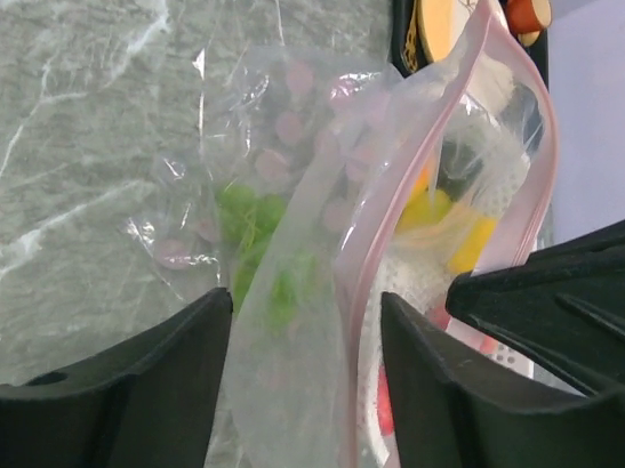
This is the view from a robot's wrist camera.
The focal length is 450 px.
Which of the grapes seen at column 258, row 227 and the point at column 326, row 51 is at the front, depth-wise?
Answer: Pretty sure it's the grapes seen at column 258, row 227.
closer to camera: the point at column 514, row 432 or the point at column 271, row 112?
Answer: The point at column 514, row 432 is in front.
Where along the depth axis is the point at column 62, row 24, counting from the camera, in cm?
Answer: Close to 31.0 centimetres.
How far is the point at column 491, row 301 from where the picture was taken, in cm?
Answer: Around 15.1 centimetres.
